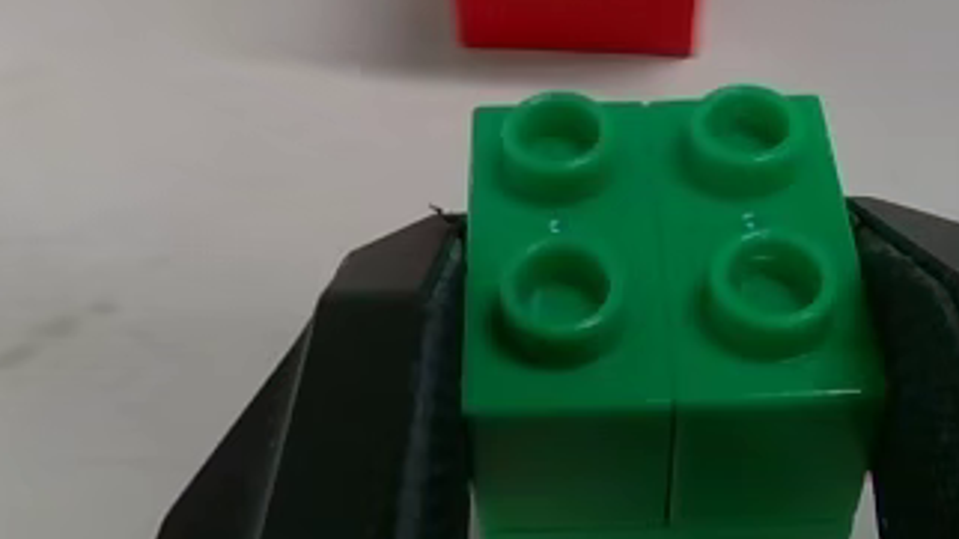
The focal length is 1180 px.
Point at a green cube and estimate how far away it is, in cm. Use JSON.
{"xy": [567, 332], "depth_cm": 8.3}
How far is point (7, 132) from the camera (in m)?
0.147
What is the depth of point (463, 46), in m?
0.152
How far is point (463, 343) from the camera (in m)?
0.086
